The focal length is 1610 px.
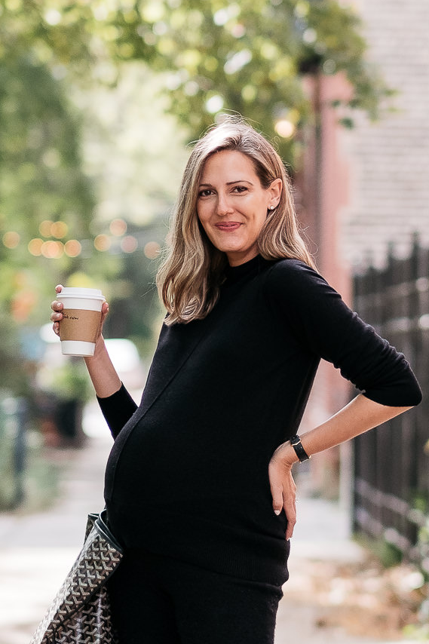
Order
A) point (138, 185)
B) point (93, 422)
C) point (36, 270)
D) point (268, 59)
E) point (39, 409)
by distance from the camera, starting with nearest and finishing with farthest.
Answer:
point (268, 59), point (39, 409), point (36, 270), point (138, 185), point (93, 422)

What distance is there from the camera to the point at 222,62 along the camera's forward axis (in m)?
13.5

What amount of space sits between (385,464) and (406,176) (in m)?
4.58

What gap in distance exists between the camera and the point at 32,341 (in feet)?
82.6

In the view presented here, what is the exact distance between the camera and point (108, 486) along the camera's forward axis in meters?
3.49

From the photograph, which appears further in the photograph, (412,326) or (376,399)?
(412,326)

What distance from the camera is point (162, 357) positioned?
3574 mm

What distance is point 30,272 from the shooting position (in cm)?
3491

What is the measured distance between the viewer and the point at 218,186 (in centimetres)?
355

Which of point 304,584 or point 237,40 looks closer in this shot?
point 304,584

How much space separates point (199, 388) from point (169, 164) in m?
36.9

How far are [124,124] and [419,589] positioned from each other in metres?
26.9

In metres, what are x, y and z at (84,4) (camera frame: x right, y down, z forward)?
(-1.17, -2.86, 14.63)

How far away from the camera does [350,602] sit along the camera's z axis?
10.1 metres

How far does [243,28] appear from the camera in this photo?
1310 centimetres

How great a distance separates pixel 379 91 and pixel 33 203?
42.1ft

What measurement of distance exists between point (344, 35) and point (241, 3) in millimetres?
878

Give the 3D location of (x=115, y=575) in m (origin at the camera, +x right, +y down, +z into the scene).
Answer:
(-0.22, 0.56, 3.54)

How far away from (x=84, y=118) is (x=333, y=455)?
9439 mm

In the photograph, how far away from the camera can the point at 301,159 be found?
25.0m

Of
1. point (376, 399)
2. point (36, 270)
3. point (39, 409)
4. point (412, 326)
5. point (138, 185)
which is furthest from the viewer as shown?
point (138, 185)

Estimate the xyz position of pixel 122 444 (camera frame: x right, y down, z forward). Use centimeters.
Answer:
(-20, 26, 346)

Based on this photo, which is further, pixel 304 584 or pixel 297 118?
pixel 297 118
